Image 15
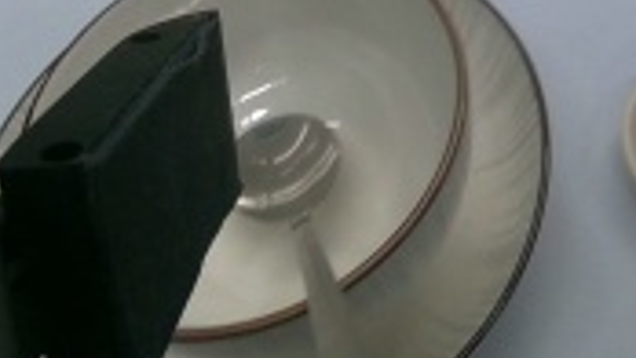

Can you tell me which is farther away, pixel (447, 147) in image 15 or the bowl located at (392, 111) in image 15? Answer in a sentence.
Looking at pixel (447, 147) in image 15 and the bowl located at (392, 111) in image 15, the one further back is the bowl located at (392, 111) in image 15.

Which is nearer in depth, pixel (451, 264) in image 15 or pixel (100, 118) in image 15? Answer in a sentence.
Between pixel (451, 264) in image 15 and pixel (100, 118) in image 15, the one closer to the camera is pixel (100, 118) in image 15.

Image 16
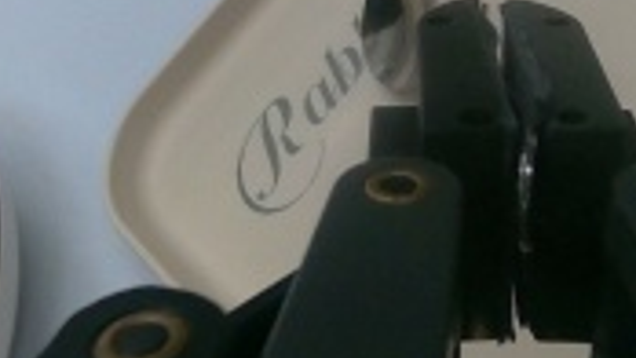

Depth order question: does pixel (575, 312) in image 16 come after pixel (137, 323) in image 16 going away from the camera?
yes

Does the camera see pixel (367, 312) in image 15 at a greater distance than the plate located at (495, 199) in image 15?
no

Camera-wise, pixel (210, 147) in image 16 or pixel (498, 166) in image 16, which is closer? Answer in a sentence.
Checking pixel (210, 147) in image 16 against pixel (498, 166) in image 16, the one with less depth is pixel (498, 166) in image 16.

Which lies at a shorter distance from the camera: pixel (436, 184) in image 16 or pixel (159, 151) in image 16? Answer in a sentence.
Comparing how far pixel (436, 184) in image 16 and pixel (159, 151) in image 16 are from the camera, the nearer is pixel (436, 184) in image 16.

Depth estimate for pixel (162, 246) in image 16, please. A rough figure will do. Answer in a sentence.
From the lens, pixel (162, 246) in image 16 is about 24 cm away.

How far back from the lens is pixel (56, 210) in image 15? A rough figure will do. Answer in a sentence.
Pixel (56, 210) in image 15 appears at a camera distance of 8 cm.

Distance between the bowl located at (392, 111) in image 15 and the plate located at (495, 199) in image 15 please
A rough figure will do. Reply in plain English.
Straight-line distance, the bowl located at (392, 111) in image 15 to the plate located at (495, 199) in image 15: 4 cm.

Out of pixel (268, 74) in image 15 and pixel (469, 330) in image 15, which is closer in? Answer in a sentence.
Of pixel (268, 74) in image 15 and pixel (469, 330) in image 15, nearest the camera position is pixel (469, 330) in image 15.

